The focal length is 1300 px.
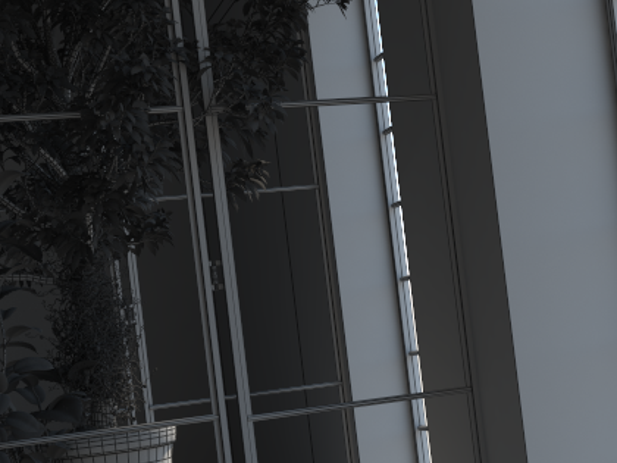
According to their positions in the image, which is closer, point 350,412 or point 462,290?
point 462,290

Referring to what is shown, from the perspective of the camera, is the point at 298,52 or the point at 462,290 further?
the point at 298,52

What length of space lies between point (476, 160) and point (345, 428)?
2.90 m

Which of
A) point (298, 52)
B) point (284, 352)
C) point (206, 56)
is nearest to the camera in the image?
point (206, 56)

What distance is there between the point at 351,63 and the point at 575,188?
2936 mm

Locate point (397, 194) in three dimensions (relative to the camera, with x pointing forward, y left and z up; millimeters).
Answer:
(7316, -500, 204)

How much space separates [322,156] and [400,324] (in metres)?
1.04

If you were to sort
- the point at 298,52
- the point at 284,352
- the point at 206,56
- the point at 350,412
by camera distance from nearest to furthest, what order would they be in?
1. the point at 206,56
2. the point at 298,52
3. the point at 350,412
4. the point at 284,352

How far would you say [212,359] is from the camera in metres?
4.69

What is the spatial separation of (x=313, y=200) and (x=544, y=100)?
3014mm

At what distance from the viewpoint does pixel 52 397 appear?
1024cm

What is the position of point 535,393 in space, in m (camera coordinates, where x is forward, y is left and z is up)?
(4.59, -0.81, -0.58)

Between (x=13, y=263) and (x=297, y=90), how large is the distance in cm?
231

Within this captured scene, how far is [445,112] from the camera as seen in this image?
5026mm

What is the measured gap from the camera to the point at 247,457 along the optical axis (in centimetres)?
467

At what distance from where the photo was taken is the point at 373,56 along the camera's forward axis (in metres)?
7.46

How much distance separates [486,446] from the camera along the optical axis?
490cm

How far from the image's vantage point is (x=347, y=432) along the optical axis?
7296 mm

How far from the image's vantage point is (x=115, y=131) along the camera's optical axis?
4585 mm

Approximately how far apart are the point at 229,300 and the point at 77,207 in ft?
2.56

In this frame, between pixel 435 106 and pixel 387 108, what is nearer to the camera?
pixel 435 106

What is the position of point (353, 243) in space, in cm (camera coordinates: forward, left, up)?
(734, -25, -7)

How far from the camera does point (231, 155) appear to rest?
9.59m
